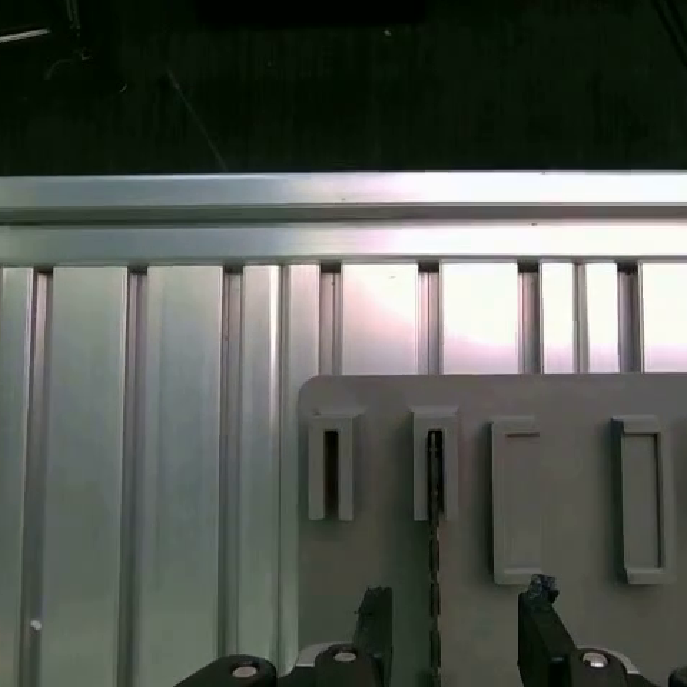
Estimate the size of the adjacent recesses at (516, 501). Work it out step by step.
True size ~ 6.0 cm
Edge pixels: (516, 417), (516, 584)
Apparent size = 584 - 417 = 167 px
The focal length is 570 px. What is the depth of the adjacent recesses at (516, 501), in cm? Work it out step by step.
Depth = focal length * true size / apparent size = 570 * 6.0 / 167 = 20.5 cm
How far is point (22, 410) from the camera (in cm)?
22.5
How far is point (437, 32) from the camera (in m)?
1.04
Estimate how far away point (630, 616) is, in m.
0.21
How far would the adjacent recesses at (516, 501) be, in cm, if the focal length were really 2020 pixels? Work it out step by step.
Depth = focal length * true size / apparent size = 2020 * 6.0 / 167 = 72.6 cm
